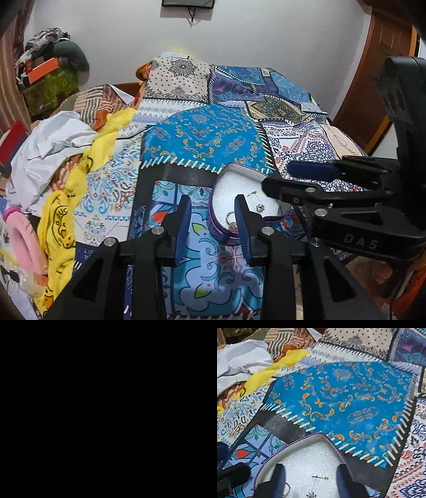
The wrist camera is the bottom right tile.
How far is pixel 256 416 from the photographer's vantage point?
0.837 feet

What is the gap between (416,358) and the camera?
0.464 m

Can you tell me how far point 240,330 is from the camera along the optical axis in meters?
1.300

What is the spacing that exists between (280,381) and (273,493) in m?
0.227

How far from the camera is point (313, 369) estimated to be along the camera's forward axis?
0.292 meters

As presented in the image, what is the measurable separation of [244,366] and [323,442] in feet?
1.927

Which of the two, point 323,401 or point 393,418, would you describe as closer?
point 393,418

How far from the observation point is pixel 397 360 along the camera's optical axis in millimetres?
452

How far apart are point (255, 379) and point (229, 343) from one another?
147.4cm

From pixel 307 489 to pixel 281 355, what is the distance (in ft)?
2.530

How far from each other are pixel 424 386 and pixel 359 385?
0.515 feet

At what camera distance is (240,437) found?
8.90 inches

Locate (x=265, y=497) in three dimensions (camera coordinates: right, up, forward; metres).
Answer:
(-0.029, -0.043, 0.077)

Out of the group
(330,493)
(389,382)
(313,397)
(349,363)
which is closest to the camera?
(330,493)

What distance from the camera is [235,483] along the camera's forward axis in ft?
0.359

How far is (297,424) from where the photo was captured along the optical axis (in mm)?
228

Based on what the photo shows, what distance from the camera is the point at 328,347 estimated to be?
50.3cm

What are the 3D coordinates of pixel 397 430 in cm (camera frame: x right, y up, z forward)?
(10.4, -2.2, 21.3)

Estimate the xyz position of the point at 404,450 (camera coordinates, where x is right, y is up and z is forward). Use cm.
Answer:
(10.9, -4.6, 20.0)

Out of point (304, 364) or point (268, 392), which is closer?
point (268, 392)

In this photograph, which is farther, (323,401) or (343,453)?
(323,401)

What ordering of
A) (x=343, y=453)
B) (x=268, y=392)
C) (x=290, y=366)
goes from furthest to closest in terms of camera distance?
1. (x=290, y=366)
2. (x=268, y=392)
3. (x=343, y=453)

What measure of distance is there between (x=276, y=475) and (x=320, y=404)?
163 millimetres
